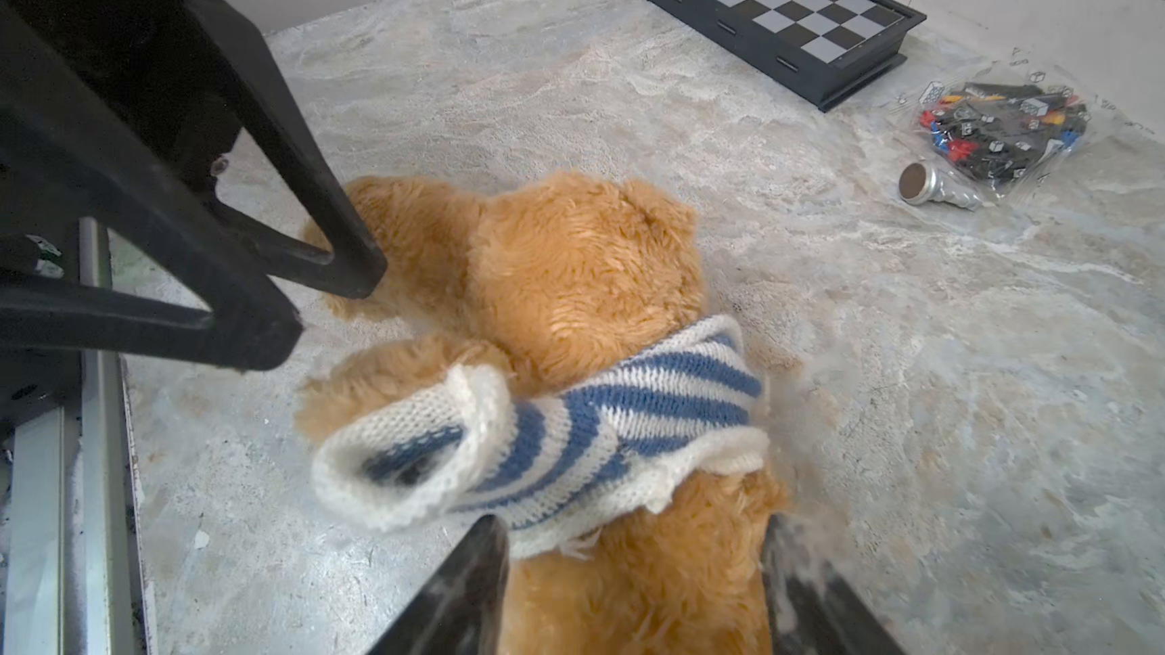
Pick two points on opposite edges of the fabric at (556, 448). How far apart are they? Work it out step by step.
Actual span ≈ 12.1 cm
Edge pixels: (318, 494), (751, 411)
Span in pixels = √((751 − 318)² + (494 − 411)²) = 441 px
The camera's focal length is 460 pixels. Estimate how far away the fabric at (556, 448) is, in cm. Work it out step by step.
Depth = focal length × actual span ÷ span in pixels = 460 × 12.1 ÷ 441 = 12.6 cm
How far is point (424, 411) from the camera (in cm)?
10.3
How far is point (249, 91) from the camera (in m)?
0.120
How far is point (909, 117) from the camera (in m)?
0.388
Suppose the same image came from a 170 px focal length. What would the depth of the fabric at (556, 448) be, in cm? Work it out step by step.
Depth = focal length × actual span ÷ span in pixels = 170 × 12.1 ÷ 441 = 4.7 cm
